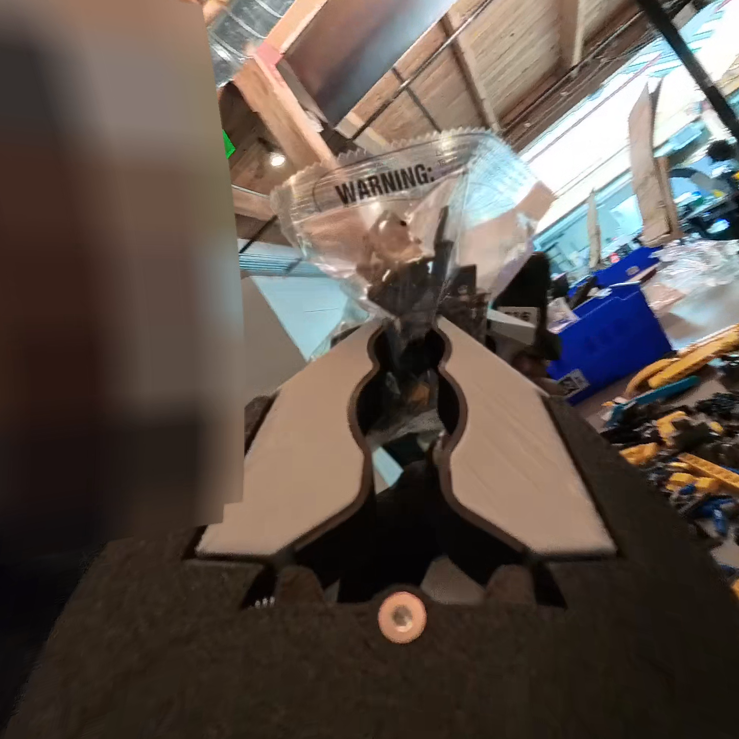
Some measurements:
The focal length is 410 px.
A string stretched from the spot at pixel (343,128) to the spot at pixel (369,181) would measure 413 cm.
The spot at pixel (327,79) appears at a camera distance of 241 cm.
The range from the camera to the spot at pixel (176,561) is 7 cm.
